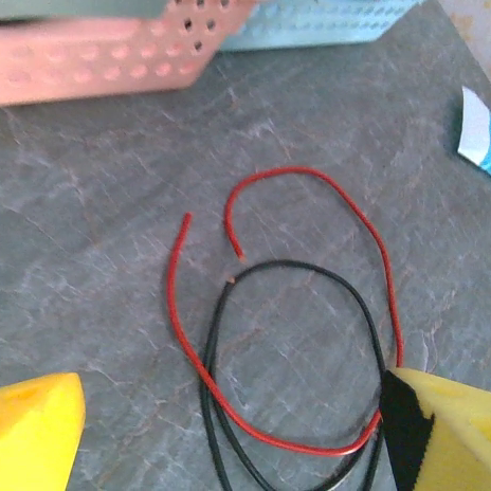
Prompt: How much further along its pointing direction must the tool tip go to reach the level of the blue basket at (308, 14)? A rough figure will do.
Response: Something like 0.24 meters.

Prompt: The gripper should point straight at the blue basket. How far must it move in each in-plane direction? A rough figure will do.
Response: Jog 0.05 meters to the right and 0.09 meters up.

Prompt: Is the fingertip distance to the blue-white packet shorter than 0.2 meters? (yes/no)
Response: No.

